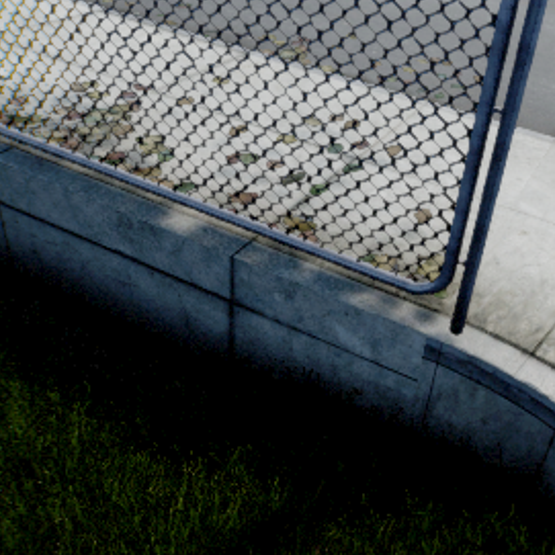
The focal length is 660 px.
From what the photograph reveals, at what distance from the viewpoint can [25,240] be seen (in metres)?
4.73

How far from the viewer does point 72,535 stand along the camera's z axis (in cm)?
306

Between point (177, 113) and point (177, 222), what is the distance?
1560 millimetres

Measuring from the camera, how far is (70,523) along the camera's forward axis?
3.07 metres

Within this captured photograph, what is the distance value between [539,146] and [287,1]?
507 centimetres

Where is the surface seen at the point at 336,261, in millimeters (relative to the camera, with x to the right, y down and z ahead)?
(331, -95, 3407)

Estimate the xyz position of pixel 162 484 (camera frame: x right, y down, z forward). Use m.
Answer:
(-0.48, 0.91, 3.09)

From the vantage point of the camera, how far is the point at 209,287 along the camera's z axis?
393cm

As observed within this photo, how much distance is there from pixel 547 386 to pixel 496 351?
0.30m

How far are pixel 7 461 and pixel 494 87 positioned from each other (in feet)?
9.00

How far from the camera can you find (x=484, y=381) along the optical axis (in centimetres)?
313

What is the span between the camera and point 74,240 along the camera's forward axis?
4.42 m

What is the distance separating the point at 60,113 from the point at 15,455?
8.19ft

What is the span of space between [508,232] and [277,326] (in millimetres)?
1584

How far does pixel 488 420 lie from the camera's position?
323 centimetres

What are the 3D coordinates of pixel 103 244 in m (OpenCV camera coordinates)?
(-1.04, -0.22, 4.28)

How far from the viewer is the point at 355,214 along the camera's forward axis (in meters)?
4.11

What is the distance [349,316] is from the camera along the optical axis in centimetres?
344
